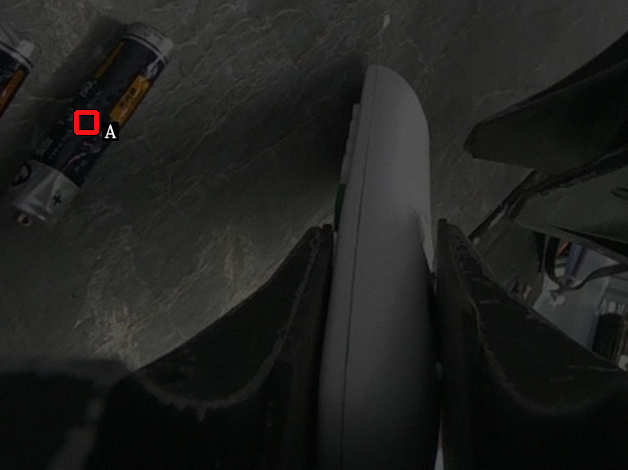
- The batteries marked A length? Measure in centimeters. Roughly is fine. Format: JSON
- {"answer_cm": 4}
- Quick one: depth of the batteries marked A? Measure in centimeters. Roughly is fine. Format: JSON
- {"answer_cm": 12}
